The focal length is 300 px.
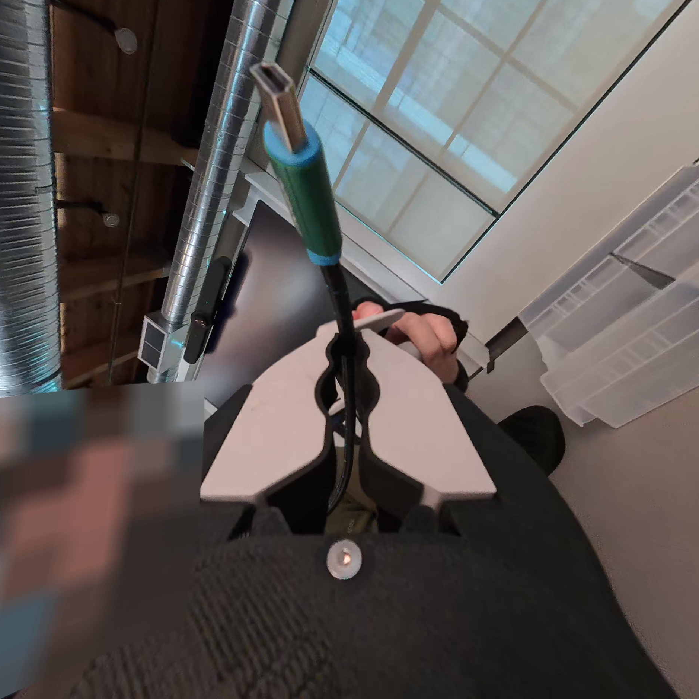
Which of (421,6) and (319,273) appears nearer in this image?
(319,273)

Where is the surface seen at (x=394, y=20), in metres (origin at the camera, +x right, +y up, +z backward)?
(0.332, 2.436, -2.226)

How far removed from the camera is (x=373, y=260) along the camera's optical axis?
287.3 centimetres

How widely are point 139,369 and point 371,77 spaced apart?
15.139 feet

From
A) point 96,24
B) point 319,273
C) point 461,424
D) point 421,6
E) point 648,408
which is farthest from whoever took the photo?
point 421,6

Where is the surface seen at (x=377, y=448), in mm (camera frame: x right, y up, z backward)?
(7, -24, -74)

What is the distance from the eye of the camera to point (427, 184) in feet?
8.464

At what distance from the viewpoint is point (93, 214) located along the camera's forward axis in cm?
255.5

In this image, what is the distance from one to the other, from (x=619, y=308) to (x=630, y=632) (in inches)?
20.64

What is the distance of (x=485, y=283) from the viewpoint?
2666 mm

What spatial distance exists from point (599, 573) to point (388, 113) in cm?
314.7

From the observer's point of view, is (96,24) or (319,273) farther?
(96,24)

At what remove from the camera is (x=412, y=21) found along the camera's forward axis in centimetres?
219.4

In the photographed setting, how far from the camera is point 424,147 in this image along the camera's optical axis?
248.4cm

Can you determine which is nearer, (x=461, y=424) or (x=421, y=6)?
(x=461, y=424)

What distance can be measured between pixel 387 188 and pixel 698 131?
2.016 m

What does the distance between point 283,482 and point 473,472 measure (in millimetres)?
43

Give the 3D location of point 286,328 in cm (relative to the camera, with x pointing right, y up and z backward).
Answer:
(-38.0, 12.5, -181.7)

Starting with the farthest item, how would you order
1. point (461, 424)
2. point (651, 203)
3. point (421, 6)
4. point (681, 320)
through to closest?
point (421, 6) > point (651, 203) > point (681, 320) > point (461, 424)

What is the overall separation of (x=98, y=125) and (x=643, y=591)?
3188mm

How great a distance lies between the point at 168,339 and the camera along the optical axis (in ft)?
10.778

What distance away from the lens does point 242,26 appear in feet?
6.131

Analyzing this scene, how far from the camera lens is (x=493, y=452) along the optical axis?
7.3 centimetres
